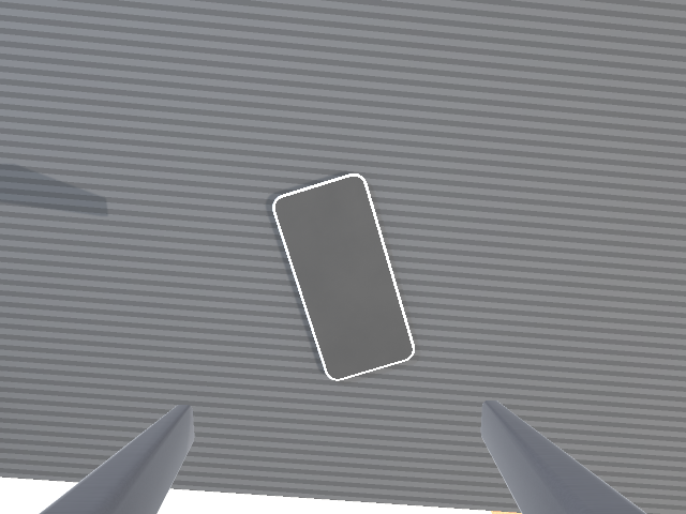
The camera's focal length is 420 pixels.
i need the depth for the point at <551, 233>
about 33.2cm
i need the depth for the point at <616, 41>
about 31.4cm
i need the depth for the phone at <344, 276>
about 32.6cm
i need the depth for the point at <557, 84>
about 31.8cm
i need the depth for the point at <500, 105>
about 31.9cm
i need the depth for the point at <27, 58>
about 31.0cm
